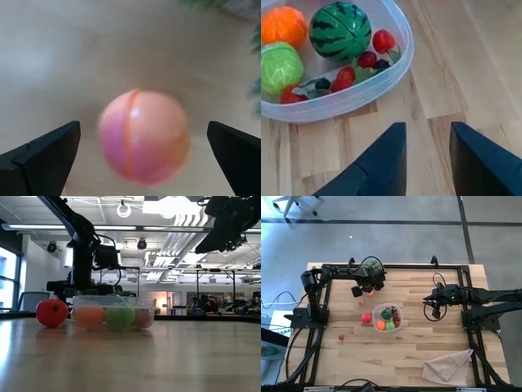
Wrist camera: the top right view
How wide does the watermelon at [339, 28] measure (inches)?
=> Approximately 2.3 inches.
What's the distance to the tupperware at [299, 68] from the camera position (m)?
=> Approximately 0.308 metres.
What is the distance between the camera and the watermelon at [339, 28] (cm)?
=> Approximately 30.3 centimetres.
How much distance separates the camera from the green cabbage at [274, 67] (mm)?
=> Approximately 295 millimetres.
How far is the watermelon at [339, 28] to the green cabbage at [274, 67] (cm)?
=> Approximately 7.0 centimetres.
